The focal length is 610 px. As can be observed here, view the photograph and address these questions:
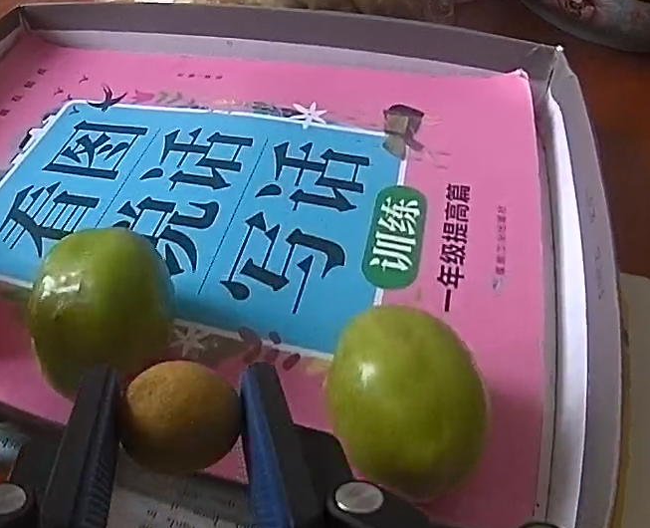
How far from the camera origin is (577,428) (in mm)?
163

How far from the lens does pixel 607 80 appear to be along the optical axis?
331 mm

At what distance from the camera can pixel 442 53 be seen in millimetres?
281

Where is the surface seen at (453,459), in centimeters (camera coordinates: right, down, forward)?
(3.1, 4.5, 13.6)

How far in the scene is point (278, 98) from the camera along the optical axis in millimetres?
279

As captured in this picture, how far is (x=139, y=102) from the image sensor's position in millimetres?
280

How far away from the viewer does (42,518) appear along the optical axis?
7.2 cm

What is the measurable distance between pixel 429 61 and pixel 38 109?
0.649 feet

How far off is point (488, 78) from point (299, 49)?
0.096 metres

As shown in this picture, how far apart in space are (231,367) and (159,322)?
0.101 ft

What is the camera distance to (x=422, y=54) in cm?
28.4

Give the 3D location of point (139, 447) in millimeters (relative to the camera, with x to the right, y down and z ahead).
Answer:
(-33, 35, 107)

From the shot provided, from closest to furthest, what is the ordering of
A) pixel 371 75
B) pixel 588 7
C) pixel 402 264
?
pixel 402 264 < pixel 371 75 < pixel 588 7

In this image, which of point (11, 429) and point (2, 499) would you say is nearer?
point (2, 499)

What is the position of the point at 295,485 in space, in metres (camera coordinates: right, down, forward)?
(-0.003, 0.033, 0.086)

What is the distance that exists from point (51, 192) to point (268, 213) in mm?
94

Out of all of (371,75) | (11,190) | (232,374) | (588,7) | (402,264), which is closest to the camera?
(232,374)

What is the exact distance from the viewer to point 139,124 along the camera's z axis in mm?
268

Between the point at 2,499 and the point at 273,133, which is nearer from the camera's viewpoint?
the point at 2,499

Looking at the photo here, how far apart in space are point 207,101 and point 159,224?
0.083 m

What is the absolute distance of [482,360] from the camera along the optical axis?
0.618 feet

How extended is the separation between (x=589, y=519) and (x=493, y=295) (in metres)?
0.089

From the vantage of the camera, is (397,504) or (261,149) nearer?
(397,504)
